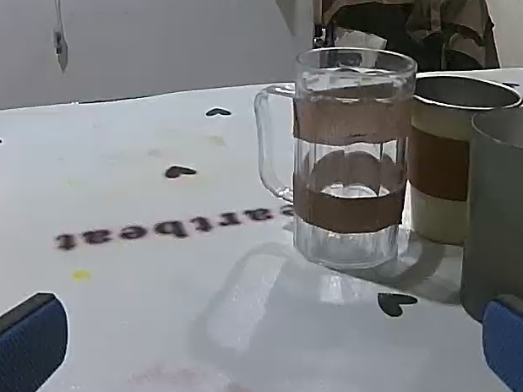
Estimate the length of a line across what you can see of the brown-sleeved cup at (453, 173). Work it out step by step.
Real size ≈ 12.2 cm
Endpoints: (441, 241), (471, 77)
Apparent size = √((471 - 441)² + (241 - 77)²) = 167 px
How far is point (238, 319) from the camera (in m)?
0.35
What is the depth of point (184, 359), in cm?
31.6
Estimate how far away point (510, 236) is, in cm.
32.1
